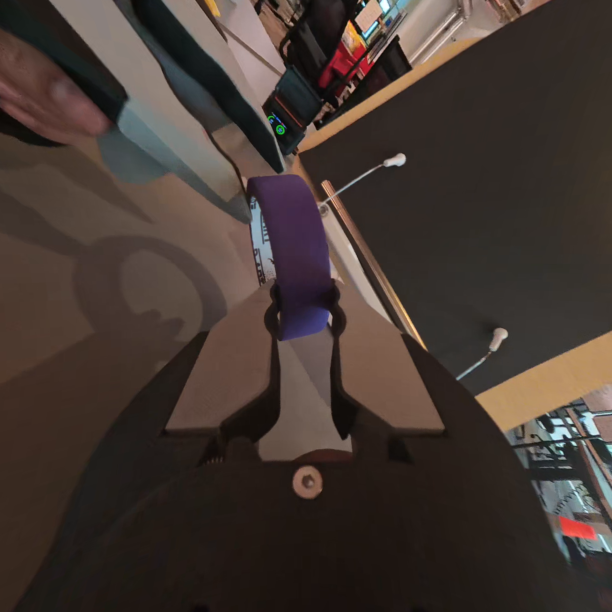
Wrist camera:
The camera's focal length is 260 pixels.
Query: Estimate depth: point (x=573, y=548). Round it. Don't use digits.
Result: One hundred seventy-nine centimetres
Query: distance from camera to point (x=31, y=282)? Round it. Don't use digits.
Result: Fifteen centimetres
Query: From this vantage point, how far off is point (x=276, y=367)? Round it. Don't use digits.
Result: Eight centimetres
Query: Give me the range from the camera to point (x=170, y=423). Round it. Don't use digits.
Result: Six centimetres
Query: Measure how far point (x=170, y=423) and point (x=276, y=367) are from each other. Round it. Don't use digits.
Result: Three centimetres
